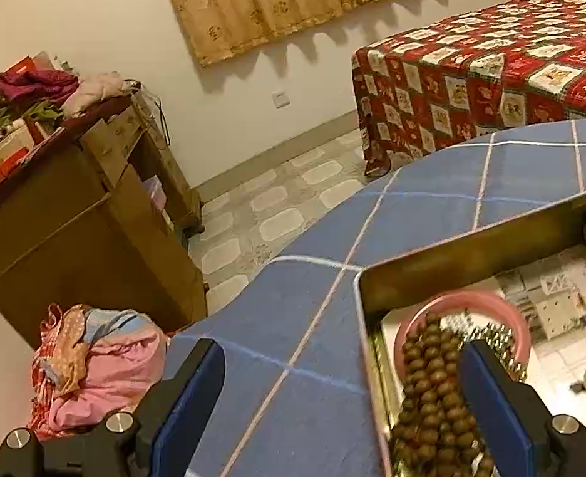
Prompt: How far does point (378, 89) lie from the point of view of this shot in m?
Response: About 1.20 meters.

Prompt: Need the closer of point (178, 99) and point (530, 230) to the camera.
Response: Point (530, 230).

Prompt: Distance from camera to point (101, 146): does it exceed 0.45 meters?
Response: Yes.

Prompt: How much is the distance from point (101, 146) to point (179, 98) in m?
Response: About 1.11 meters.

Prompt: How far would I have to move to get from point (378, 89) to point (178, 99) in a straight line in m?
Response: About 1.22 meters.

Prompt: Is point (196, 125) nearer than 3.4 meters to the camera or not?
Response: Yes.

